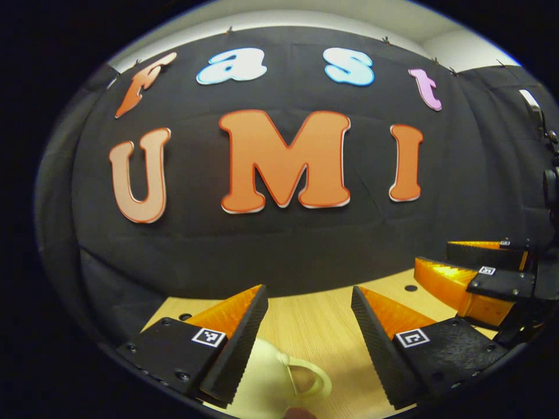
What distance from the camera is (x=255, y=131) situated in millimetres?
452

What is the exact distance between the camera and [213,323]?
8.3cm

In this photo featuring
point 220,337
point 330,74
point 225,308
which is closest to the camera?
point 220,337

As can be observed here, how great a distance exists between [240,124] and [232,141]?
0.06 meters

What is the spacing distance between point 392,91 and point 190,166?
0.67 m

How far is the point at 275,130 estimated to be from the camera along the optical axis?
0.46 meters

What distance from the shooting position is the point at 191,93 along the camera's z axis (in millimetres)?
385

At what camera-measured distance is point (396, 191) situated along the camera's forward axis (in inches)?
20.66

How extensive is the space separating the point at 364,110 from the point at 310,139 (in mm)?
207

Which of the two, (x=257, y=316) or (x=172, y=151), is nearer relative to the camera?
(x=257, y=316)

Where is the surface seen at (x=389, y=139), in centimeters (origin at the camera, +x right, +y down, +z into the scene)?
(33.4, -25.3, 46.9)

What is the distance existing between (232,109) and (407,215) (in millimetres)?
712

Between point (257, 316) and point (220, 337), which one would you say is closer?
point (220, 337)

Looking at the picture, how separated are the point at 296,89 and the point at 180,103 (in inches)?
13.14

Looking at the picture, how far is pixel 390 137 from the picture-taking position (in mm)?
466

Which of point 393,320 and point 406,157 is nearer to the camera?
point 393,320

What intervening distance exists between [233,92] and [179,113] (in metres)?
0.17

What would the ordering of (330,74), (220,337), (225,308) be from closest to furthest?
(220,337), (225,308), (330,74)

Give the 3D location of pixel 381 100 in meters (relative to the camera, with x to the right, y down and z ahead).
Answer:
(0.297, -0.390, 0.420)

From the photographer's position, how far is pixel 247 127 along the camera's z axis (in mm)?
445

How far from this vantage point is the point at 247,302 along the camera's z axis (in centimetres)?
11.7

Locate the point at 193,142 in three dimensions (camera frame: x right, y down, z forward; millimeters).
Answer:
(-250, -210, 454)

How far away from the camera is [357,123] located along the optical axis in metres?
0.46
